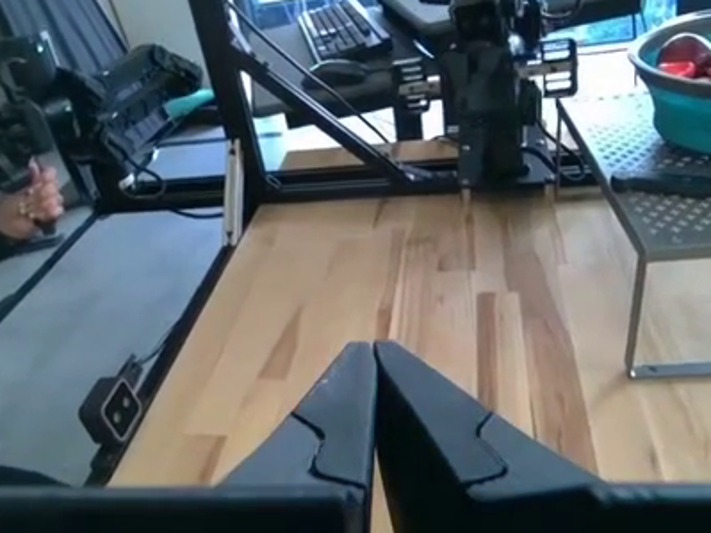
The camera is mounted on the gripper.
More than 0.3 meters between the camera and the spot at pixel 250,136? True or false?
true
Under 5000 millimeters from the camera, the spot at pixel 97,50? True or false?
true
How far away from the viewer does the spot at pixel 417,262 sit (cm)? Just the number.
69.8
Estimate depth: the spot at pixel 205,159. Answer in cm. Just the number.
98.2
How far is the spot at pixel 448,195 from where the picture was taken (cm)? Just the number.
81.2
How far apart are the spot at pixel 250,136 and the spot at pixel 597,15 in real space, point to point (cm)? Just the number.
68.5
